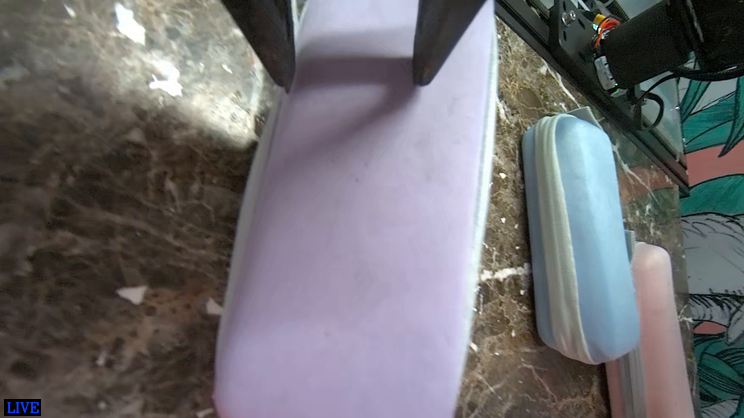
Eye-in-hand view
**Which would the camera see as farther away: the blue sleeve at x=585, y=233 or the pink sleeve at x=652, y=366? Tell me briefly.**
I think the pink sleeve.

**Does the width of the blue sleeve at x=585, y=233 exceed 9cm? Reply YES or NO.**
NO

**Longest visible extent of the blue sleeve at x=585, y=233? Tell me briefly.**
Around 17.1cm long.

